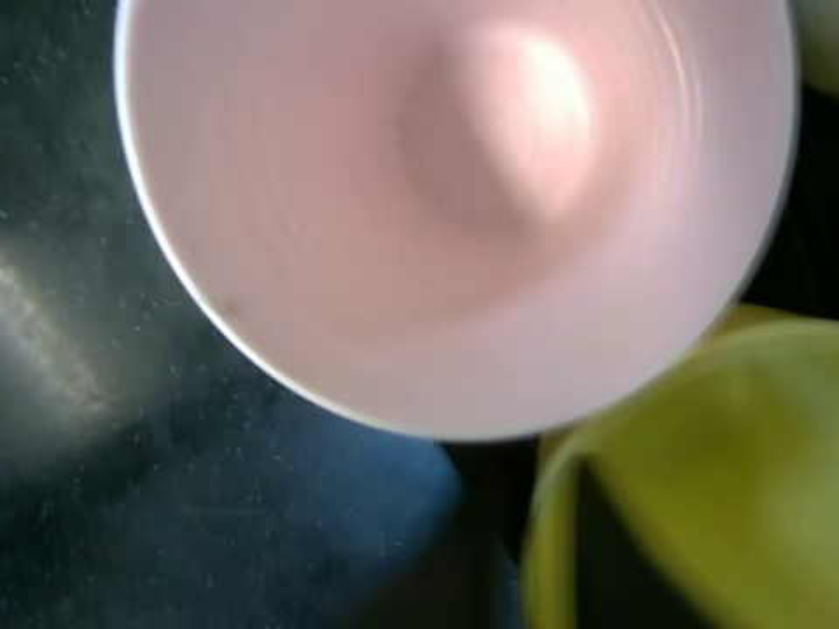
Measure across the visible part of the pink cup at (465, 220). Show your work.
Real size ≈ 7.3 cm
Endpoints: (151, 220), (771, 220)
Size in the image = 771 − 151 = 620 px
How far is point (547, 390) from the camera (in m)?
0.076
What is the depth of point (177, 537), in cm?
7.3
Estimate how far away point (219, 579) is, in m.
0.086
